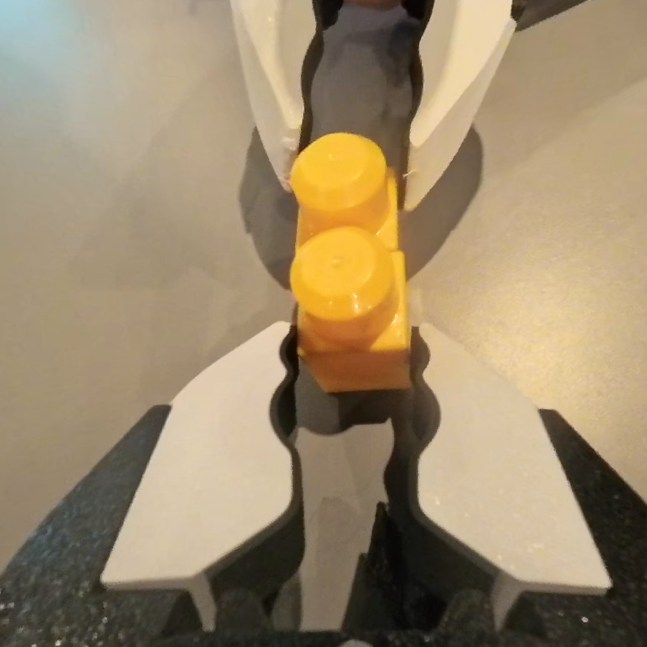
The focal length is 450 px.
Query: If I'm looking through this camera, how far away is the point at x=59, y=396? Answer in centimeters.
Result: 18.1 centimeters
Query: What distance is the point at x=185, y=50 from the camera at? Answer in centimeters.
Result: 25.7 centimeters
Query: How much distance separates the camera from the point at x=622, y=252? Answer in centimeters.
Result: 15.8 centimeters
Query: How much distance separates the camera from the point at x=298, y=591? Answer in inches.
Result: 5.2 inches
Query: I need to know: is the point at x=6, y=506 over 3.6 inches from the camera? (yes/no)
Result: Yes
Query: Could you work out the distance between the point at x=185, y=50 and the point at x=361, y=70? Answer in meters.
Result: 0.100 meters
